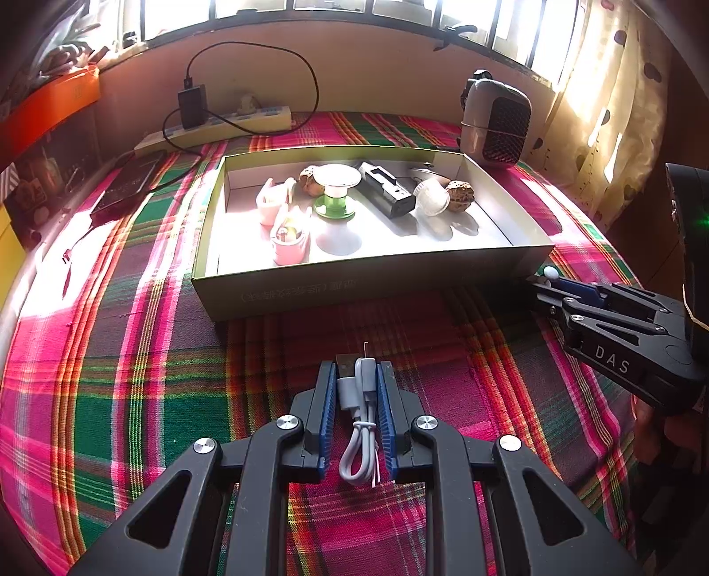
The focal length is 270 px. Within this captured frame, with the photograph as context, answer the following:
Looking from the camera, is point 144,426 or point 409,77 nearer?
point 144,426

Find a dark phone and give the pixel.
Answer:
(129, 186)

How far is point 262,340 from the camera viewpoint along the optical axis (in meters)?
0.137

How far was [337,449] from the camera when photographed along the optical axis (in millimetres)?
109

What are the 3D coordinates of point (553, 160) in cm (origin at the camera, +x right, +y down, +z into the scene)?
(56.2, -39.7, 54.3)

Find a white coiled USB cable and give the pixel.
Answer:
(360, 399)

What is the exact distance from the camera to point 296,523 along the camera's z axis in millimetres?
85

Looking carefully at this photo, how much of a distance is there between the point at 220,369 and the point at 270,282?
52mm

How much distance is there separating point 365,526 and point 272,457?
6.5cm

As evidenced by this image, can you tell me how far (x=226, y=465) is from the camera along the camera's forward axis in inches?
2.42

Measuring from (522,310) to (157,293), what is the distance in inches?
9.91

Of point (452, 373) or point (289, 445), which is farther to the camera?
point (452, 373)

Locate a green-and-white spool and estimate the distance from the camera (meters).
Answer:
(336, 195), 0.192 meters

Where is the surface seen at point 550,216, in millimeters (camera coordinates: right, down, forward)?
(254, -110, 276)

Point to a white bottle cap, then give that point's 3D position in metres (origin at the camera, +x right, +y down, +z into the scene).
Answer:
(431, 198), at (0.063, -0.083, 0.206)

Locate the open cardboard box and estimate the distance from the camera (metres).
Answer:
[355,288], 0.145 metres

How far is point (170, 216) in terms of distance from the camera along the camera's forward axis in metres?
0.196

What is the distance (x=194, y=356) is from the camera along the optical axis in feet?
0.414

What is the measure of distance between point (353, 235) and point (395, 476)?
161 millimetres

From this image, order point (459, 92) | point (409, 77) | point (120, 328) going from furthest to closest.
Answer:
point (459, 92) > point (409, 77) > point (120, 328)

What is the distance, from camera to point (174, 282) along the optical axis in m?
0.154

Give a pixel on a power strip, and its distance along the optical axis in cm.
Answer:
[222, 126], 30.5 cm

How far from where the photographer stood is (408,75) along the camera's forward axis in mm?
394
